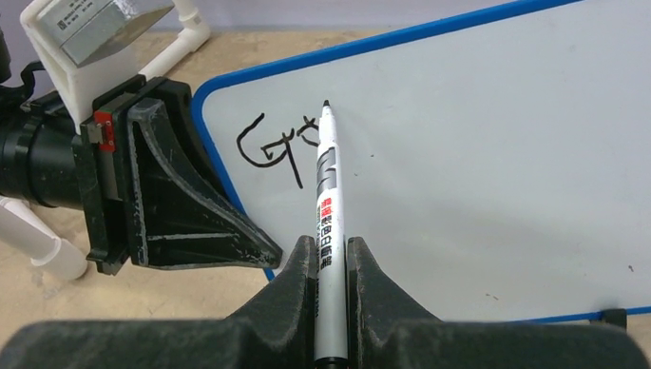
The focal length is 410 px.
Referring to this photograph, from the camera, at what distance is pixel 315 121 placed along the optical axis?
0.217 m

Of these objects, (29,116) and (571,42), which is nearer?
(571,42)

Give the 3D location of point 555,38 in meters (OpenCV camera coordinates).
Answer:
(0.105, -0.067, 0.187)

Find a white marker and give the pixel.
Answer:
(328, 224)

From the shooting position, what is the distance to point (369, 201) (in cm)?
23.6

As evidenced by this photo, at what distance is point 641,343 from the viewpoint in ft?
0.878

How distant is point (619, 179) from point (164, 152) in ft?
0.792

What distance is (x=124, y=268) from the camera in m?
0.440

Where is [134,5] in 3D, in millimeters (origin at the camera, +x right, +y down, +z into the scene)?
(-80, -75, 178)

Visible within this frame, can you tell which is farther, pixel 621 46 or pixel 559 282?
pixel 559 282

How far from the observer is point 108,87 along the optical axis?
21.2 centimetres

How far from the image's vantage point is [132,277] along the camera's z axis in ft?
1.408

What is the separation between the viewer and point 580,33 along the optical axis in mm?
185

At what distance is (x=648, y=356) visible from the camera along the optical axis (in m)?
0.262

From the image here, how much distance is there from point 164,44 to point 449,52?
64.1cm

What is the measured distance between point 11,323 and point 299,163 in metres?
0.414

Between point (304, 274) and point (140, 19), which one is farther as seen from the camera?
point (140, 19)

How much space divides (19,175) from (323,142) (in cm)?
16.4
